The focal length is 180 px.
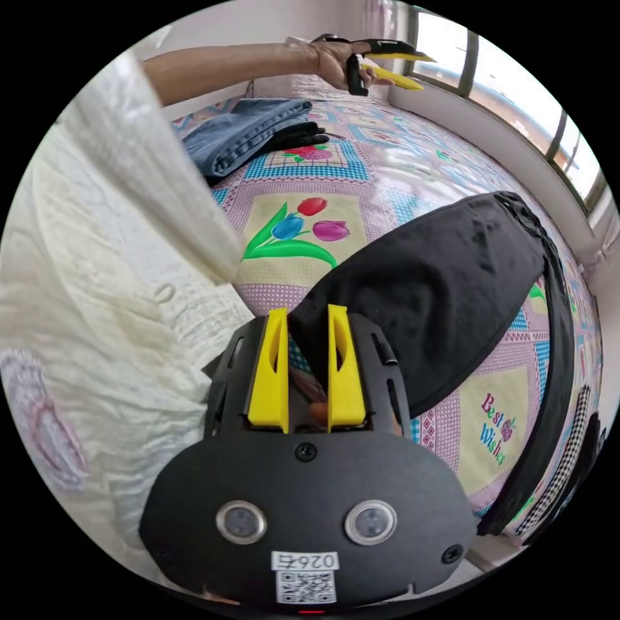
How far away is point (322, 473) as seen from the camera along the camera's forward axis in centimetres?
3.9
